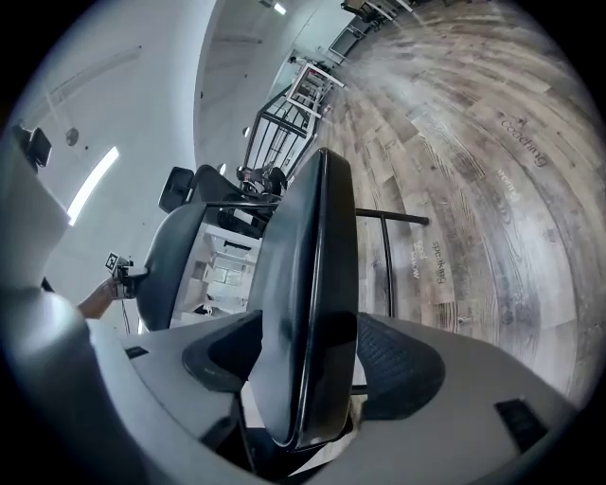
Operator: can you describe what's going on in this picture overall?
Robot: it's a tilted fisheye view of a big indoor room with pale walls, strip lights and a wood-look floor. a dark padded chair with thin metal legs fills the middle, with the grey gripper right up against it. a hand holding some kind of device shows at the left, and there's more furniture in the background.
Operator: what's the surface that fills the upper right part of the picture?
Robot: wood-look plank flooring
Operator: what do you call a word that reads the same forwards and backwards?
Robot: a palindrome
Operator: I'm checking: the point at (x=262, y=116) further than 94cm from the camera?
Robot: yes
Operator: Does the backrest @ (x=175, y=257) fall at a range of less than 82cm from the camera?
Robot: yes
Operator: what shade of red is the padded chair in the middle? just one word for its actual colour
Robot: black
